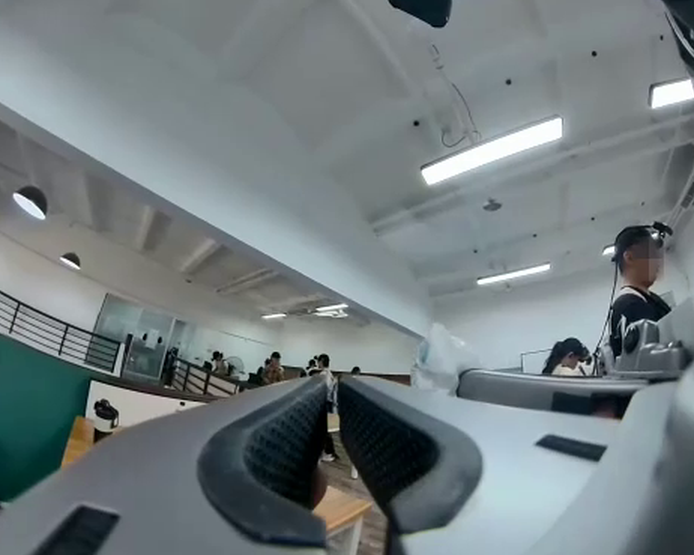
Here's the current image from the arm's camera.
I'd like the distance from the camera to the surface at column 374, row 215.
I'd estimate 337.2 cm.

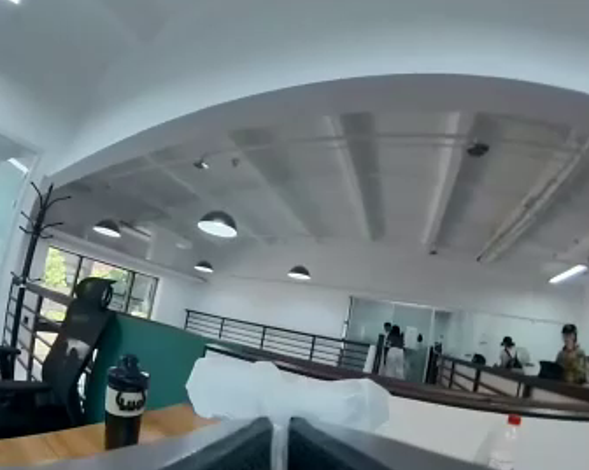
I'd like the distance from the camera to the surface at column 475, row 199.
I'd estimate 400.0 cm.

